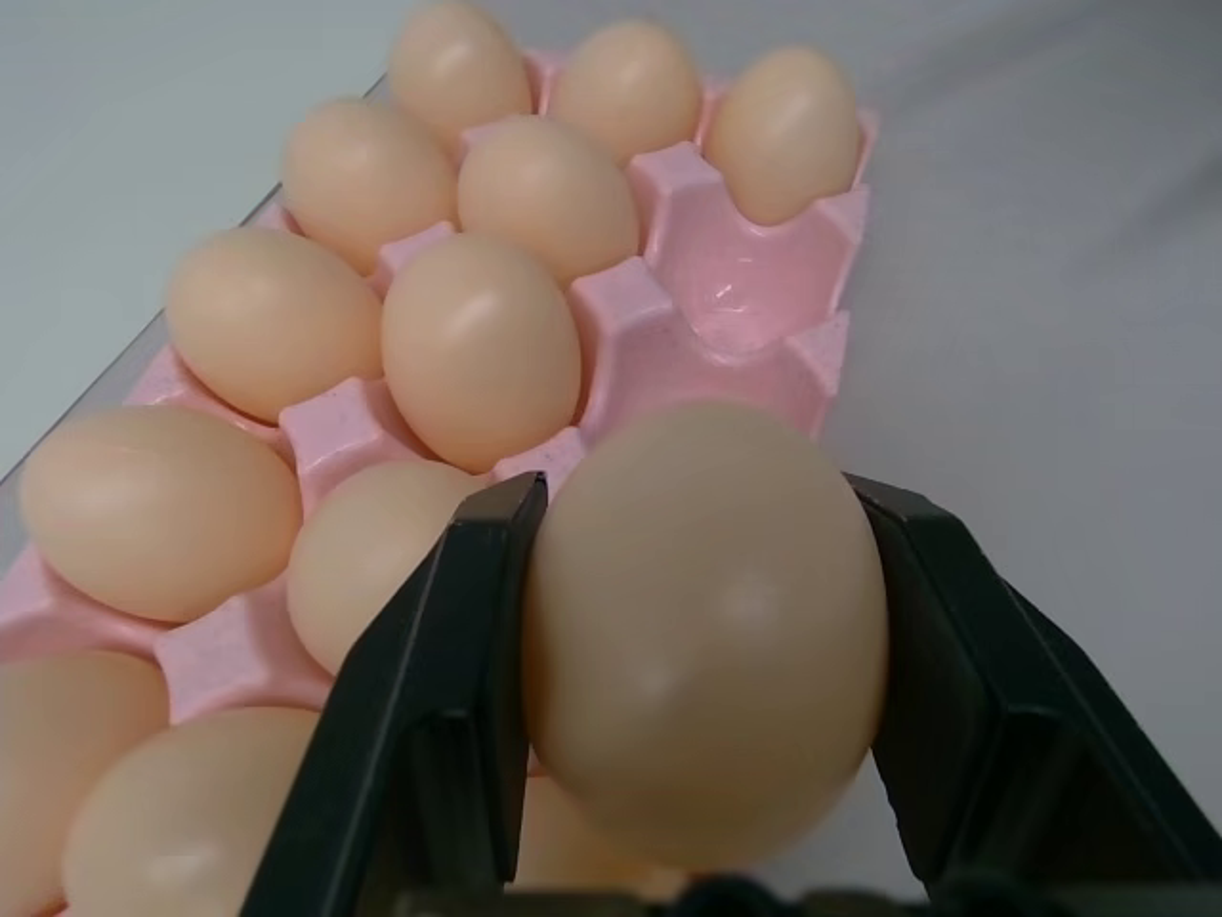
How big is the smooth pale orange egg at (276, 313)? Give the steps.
Real size ≈ 3.4 cm
Opposite edges: (182, 357), (358, 277)
Apparent size = √((358 - 182)² + (357 - 277)²) = 193 px
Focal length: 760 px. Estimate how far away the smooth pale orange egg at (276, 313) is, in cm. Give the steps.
Distance = focal length · real size / apparent size = 760 · 3.4 / 193 = 13.4 cm
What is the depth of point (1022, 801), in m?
0.064
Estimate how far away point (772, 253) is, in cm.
17.0
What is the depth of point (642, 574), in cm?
7.2
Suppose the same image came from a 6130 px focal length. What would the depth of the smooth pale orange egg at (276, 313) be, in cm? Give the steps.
Distance = focal length · real size / apparent size = 6130 · 3.4 / 193 = 108.0 cm
